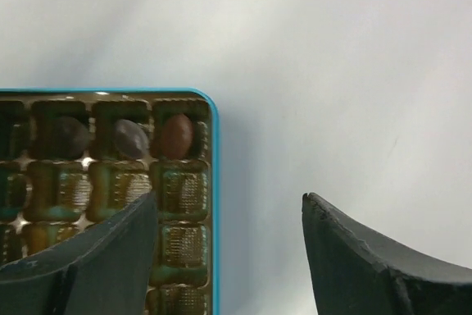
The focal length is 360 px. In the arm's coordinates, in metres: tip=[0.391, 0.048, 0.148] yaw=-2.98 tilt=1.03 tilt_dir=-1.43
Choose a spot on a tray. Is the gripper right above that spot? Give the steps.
Tray: pixel (33, 195)
Going straight down, the gripper lands at: (225, 205)
Gap right in the image ≈ -0.131 m
Gap up in the image ≈ 0.006 m
Image right, in the arm's axes = (cos(yaw), sin(yaw)) = (cos(-2.98), sin(-2.98)) = (-0.987, -0.161)
Image up, in the arm's axes = (-sin(yaw), cos(yaw)) = (0.161, -0.987)
Move = gap right * image right + gap up * image up = -0.131 * (-0.987, -0.161) + 0.006 * (0.161, -0.987) = (0.130, 0.015) m
New position = tip + move = (0.391, 0.048) + (0.130, 0.015) = (0.521, 0.063) m
Distance to move = sqrt(0.130^2 + 0.015^2) = 0.131 m
Lined up (within 0.02 m)? 0.131 >= 0.02, so no
